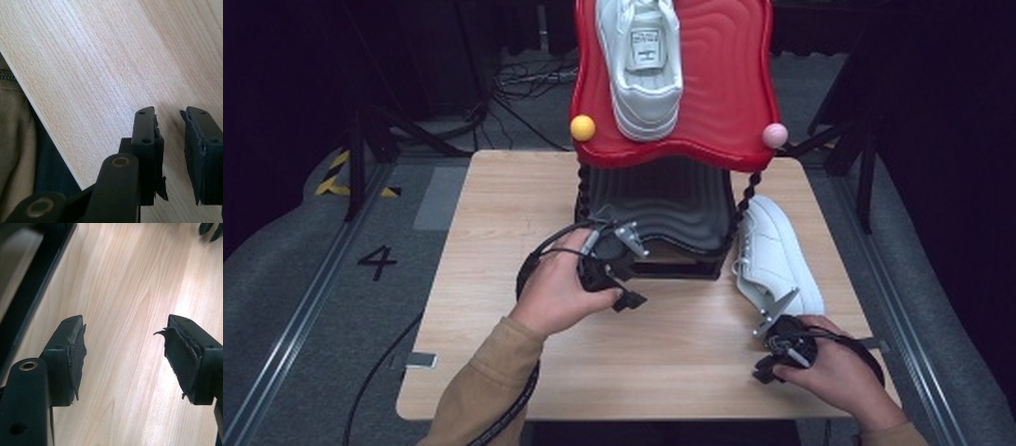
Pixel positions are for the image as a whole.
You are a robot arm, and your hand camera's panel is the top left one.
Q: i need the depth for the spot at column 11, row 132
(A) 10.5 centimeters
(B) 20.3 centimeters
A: (B)
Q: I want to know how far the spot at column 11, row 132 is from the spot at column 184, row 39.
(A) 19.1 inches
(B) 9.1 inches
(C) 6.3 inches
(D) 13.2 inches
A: (C)
